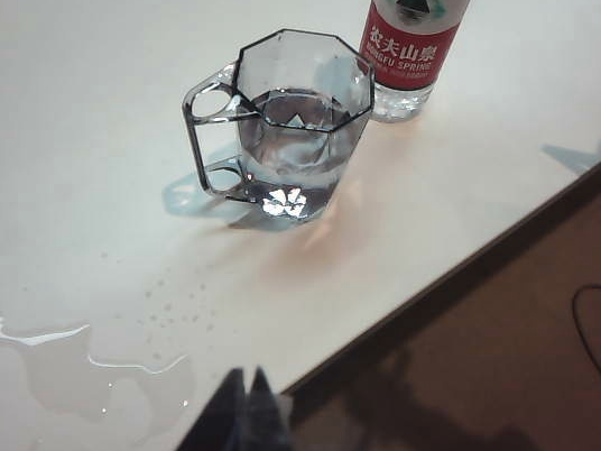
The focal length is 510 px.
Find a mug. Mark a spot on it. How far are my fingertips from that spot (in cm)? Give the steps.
Where the fingertips would meet: at (246, 389), depth ~ 9.5 cm
Mug: at (298, 88), depth ~ 33.2 cm
Ahead = object depth - fingertip depth = 33.2 - 9.5 = 23.7 cm
Right of the fingertips ~ 1.1 cm
Down from the fingertips ~ -10.1 cm
Straight-line distance = sqrt(ahead**2 + right**2 + down**2) = sqrt(23.7**2 + 1.1**2 + (-10.1)**2) = 25.8 cm
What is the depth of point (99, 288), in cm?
30.8
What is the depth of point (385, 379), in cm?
89.3
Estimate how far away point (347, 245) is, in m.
0.342
